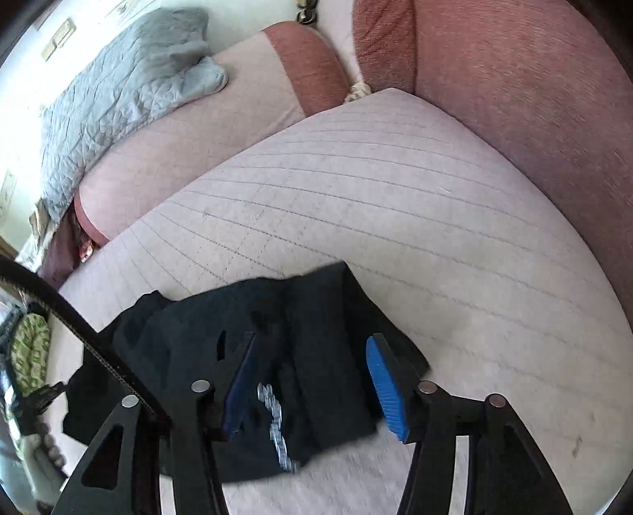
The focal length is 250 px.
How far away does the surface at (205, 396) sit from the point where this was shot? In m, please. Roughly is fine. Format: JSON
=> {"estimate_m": 0.07}
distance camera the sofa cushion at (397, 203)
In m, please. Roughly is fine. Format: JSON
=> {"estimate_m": 0.23}
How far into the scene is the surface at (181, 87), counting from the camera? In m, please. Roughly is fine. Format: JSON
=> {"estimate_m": 0.33}
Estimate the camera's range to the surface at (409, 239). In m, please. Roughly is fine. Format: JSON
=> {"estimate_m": 0.20}
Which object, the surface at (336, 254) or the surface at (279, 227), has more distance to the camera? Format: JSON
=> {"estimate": "surface at (279, 227)"}
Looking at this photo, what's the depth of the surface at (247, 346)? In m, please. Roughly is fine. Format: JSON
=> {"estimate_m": 0.10}
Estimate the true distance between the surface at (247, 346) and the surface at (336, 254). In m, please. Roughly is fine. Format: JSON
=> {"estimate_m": 0.13}
